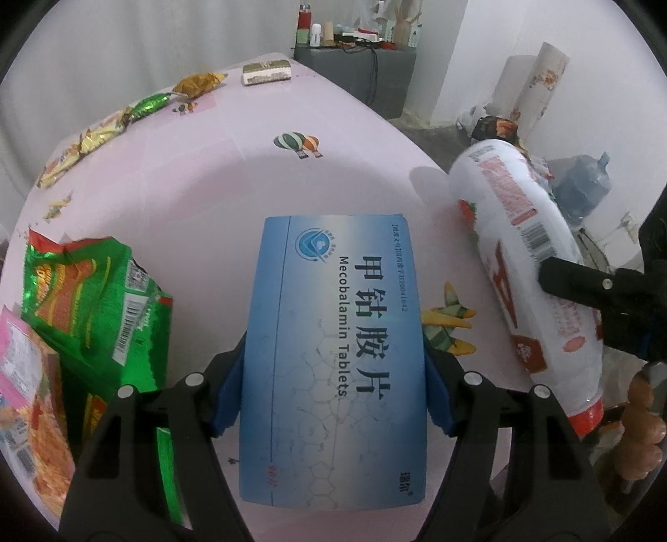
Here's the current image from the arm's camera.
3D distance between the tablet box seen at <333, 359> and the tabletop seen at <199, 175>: 7.4 inches
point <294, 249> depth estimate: 4.5 inches
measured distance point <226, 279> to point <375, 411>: 4.4 inches
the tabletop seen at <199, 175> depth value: 7.4 inches
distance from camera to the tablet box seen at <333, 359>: 3.6 inches
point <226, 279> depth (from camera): 5.7 inches
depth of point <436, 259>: 6.4 inches
